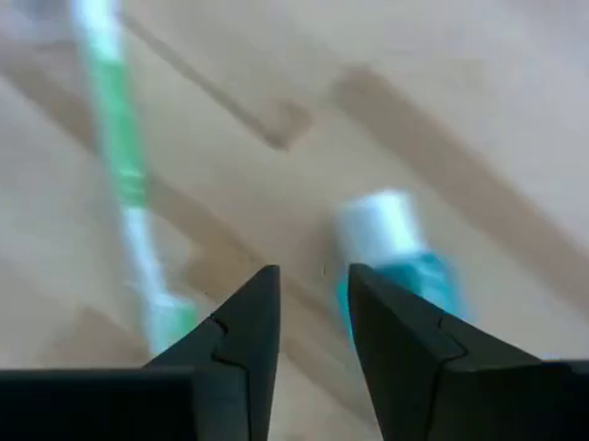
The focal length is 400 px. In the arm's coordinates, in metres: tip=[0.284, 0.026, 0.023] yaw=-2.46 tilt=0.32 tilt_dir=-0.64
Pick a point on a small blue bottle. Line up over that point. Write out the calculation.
Small blue bottle: at (382, 243)
Going straight down, the gripper lands at: (320, 264)
Error right in the image ≈ 0.020 m
Error up in the image ≈ 0.009 m
Image right, in the arm's axes = (cos(yaw), sin(yaw)) = (cos(-2.46), sin(-2.46)) = (-0.777, -0.630)
Image up, in the arm's axes = (-sin(yaw), cos(yaw)) = (0.630, -0.777)
Move = error right * image right + error up * image up = 0.020 * (-0.777, -0.630) + 0.009 * (0.630, -0.777) = (-0.010, -0.020) m
Goal = tip + move = (0.284, 0.026) + (-0.010, -0.020) = (0.274, 0.006) m
Distance to move = sqrt((-0.010)^2 + (-0.020)^2) = 0.022 m
Lined up already (within 0.02 m)? 0.022 >= 0.02, so no
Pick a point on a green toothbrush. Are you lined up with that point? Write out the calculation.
Green toothbrush: at (169, 317)
Going straight down, the gripper lands at: (320, 264)
Error right in the image ≈ -0.055 m
Error up in the image ≈ -0.020 m
Image right, in the arm's axes = (cos(yaw), sin(yaw)) = (cos(-2.46), sin(-2.46)) = (-0.777, -0.630)
Image up, in the arm's axes = (-sin(yaw), cos(yaw)) = (0.630, -0.777)
Move = error right * image right + error up * image up = -0.055 * (-0.777, -0.630) + (-0.020) * (0.630, -0.777) = (0.030, 0.050) m
Goal = tip + move = (0.284, 0.026) + (0.030, 0.050) = (0.314, 0.076) m
Distance to move = sqrt(0.030^2 + 0.050^2) = 0.058 m
Lined up (within 0.02 m)? 0.058 >= 0.02, so no
